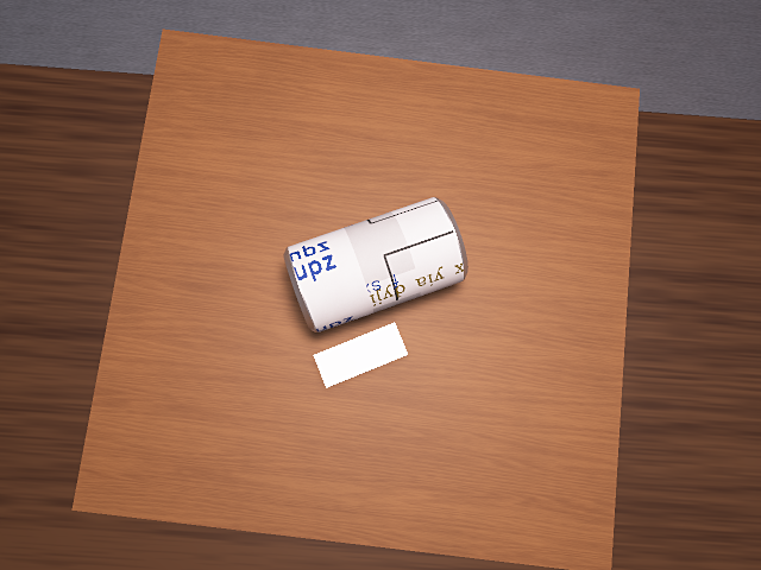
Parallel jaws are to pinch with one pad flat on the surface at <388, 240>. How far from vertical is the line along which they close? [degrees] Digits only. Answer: 13
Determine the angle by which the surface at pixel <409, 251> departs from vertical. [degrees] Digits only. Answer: 82
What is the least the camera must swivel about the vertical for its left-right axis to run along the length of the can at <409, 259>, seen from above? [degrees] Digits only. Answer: 20
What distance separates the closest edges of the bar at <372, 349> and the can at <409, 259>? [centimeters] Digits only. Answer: 1.8
